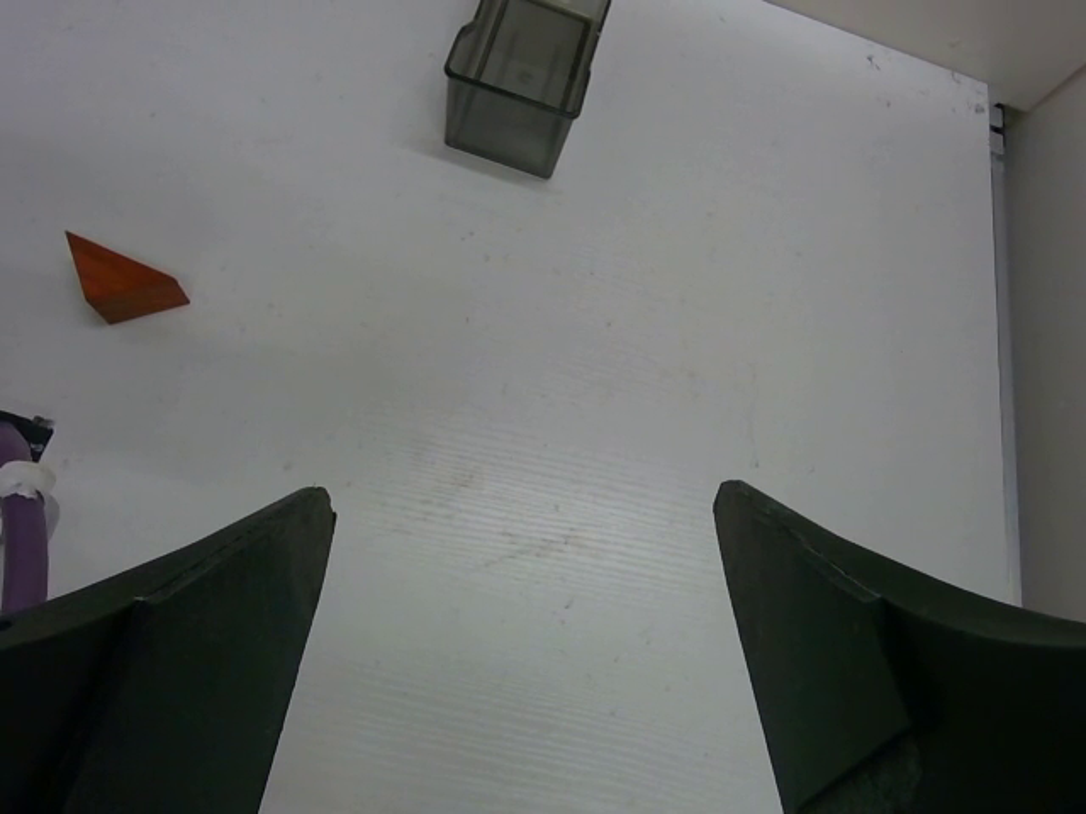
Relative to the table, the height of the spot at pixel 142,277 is 0.03 m.
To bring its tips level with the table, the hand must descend 0.22 m.
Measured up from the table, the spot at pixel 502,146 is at 0.02 m.
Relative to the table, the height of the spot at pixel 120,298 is 0.02 m.
